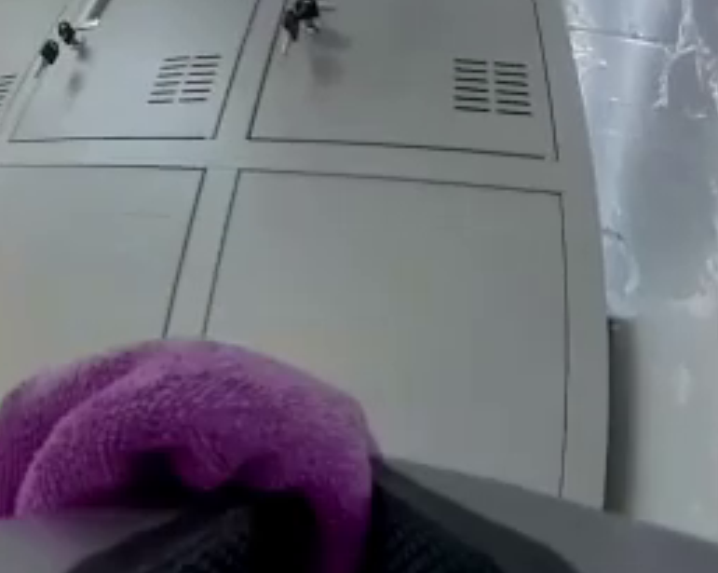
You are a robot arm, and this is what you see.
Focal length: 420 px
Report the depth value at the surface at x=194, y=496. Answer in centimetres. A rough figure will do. The surface at x=194, y=496 sits about 8 centimetres away.
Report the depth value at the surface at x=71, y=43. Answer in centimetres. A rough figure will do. That's 38 centimetres.
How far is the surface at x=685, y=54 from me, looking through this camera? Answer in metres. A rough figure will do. The depth is 0.40 metres.
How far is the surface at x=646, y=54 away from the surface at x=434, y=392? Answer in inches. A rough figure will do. It's about 18 inches.
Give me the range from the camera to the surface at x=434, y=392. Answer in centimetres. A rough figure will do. Somewhere near 28 centimetres.
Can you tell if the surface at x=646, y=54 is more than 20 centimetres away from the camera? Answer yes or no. yes
